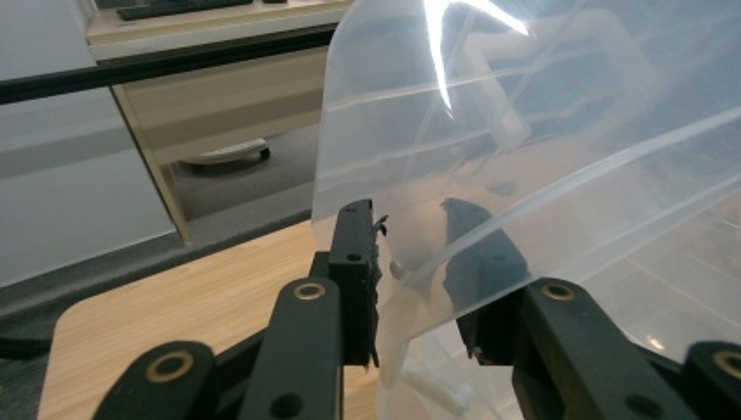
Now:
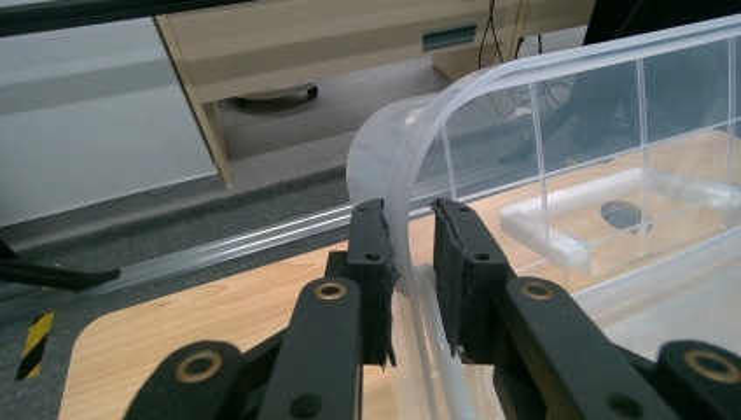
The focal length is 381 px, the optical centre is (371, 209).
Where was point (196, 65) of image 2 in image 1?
[153, 131]
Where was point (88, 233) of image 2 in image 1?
[40, 303]
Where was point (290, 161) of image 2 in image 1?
[247, 215]
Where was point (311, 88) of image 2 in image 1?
[264, 149]
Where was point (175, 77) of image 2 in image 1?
[133, 143]
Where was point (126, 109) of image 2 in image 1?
[85, 175]
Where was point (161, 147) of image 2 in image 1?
[119, 210]
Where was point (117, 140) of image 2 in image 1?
[75, 206]
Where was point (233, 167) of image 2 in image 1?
[191, 225]
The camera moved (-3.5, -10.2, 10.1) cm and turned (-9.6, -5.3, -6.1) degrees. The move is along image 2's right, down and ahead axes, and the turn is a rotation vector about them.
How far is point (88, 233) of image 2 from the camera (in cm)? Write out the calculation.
Match in image 1: (40, 303)
Lens distortion: small
Corrected for the turn = (40, 303) rotated by (9.6, 5.3, 6.1) degrees = (99, 203)
Shift in y = 203 - 233 = -30 px
Pixels from centre = 203 - 209 = -6 px
Depth = (focal length × move down - pixels from centre × move ahead) / shift = (381 × (-10.2) - (-6) × 10.1) / (-30) = (-3886.2 - (-60.6)) / (-30) = -3825.6 / (-30) = 127.5 cm
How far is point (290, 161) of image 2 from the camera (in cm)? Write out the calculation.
Match in image 1: (247, 215)
Lens distortion: small
Corrected for the turn = (247, 215) rotated by (9.6, 5.3, 6.1) degrees = (287, 140)
Shift in y = 140 - 161 = -21 px
Pixels from centre = 140 - 209 = -69 px
Depth = (focal length × move down - pixels from centre × move ahead) / shift = (381 × (-10.2) - (-69) × 10.1) / (-21) = (-3886.2 - (-696.9)) / (-21) = -3189.3 / (-21) = 151.9 cm
